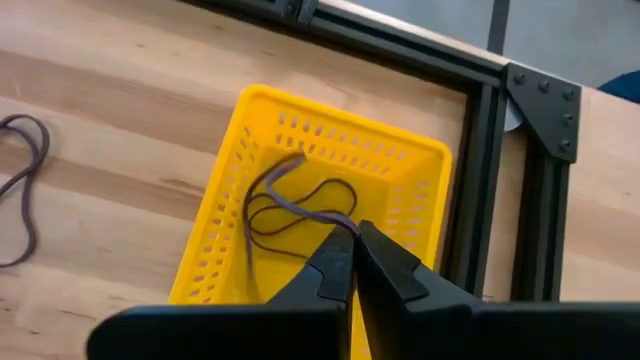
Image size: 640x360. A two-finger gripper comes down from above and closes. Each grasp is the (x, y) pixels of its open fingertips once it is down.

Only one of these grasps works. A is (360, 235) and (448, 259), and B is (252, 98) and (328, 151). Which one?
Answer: A

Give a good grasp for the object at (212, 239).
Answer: [[280, 88], [301, 162]]

